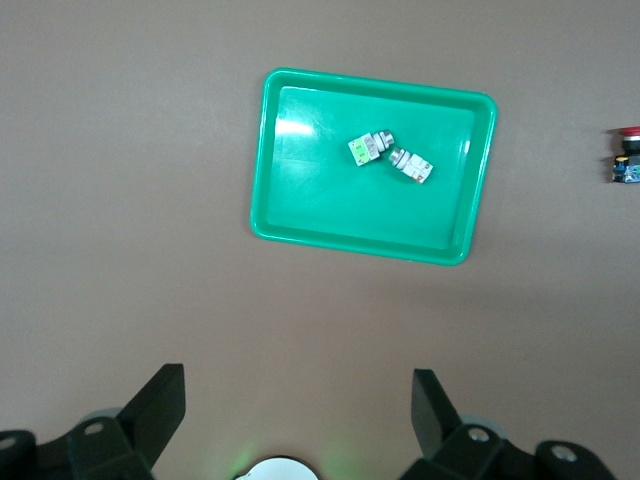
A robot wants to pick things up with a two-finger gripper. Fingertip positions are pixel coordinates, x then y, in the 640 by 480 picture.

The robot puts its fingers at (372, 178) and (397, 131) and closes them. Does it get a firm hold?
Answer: No

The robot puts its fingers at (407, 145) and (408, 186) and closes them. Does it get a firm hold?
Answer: Yes

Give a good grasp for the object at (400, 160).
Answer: [[397, 178], [416, 149]]

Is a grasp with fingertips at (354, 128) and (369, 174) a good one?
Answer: Yes

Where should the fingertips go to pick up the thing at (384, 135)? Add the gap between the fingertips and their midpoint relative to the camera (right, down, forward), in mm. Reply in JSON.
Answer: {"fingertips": [[368, 170], [375, 125]], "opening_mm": 67, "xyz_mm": [73, -144, 582]}

